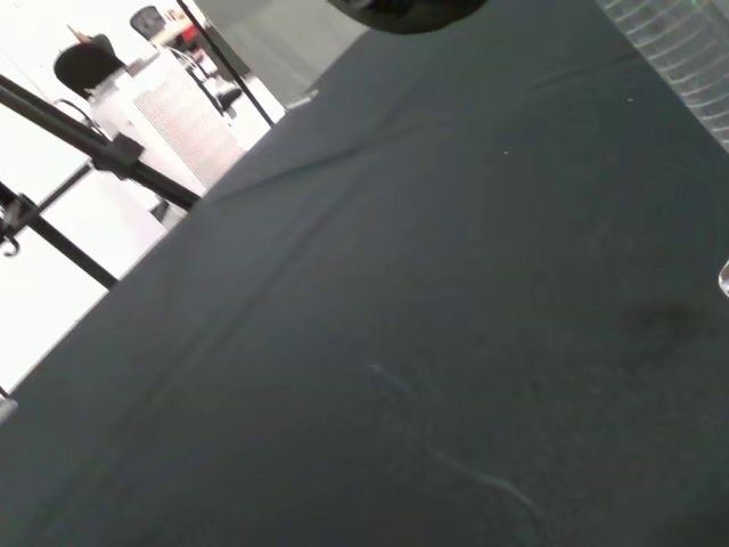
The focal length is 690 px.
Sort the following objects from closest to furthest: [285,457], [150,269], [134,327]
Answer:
1. [285,457]
2. [134,327]
3. [150,269]

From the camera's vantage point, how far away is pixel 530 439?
0.700 ft

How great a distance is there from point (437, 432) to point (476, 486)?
3.1cm

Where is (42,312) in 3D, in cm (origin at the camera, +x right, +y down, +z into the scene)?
(-104.7, 12.3, 226.3)

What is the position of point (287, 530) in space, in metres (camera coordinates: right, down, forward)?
(-0.028, 0.090, 0.245)

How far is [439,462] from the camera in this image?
0.228m

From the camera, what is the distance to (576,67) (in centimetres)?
41.2

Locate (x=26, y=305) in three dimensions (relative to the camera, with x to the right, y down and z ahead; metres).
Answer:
(-1.083, 0.100, 2.233)

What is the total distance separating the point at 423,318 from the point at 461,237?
0.055 meters

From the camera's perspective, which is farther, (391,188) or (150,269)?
(150,269)

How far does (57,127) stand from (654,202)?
23.76 inches

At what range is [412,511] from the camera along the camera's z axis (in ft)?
0.716

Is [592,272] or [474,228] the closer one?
[592,272]

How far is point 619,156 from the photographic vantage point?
12.18 inches

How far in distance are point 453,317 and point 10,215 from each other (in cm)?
72.3

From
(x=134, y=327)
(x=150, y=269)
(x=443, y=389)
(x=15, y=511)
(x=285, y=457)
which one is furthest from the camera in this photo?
(x=150, y=269)

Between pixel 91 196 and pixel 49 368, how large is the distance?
217.3 centimetres

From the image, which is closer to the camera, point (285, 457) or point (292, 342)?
point (285, 457)

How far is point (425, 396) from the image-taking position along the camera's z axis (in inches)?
10.15

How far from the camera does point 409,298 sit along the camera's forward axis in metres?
0.318

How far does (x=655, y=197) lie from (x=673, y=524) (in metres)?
0.142

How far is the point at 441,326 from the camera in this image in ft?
0.940

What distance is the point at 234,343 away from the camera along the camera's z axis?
0.389 metres
